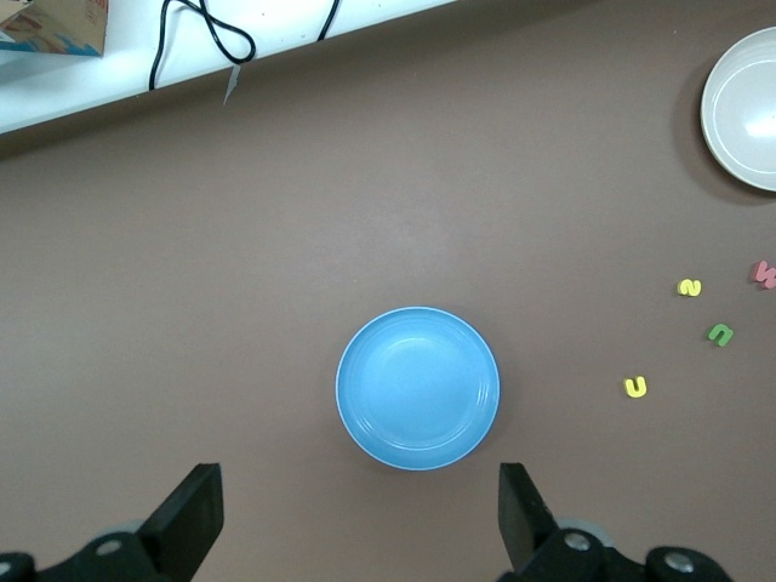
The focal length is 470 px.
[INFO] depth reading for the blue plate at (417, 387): 22.8 in
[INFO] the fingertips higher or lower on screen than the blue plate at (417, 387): lower
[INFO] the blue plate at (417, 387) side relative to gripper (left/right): right
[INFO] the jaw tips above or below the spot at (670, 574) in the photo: above
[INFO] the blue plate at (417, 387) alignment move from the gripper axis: right 1.6 in, down 3.4 in
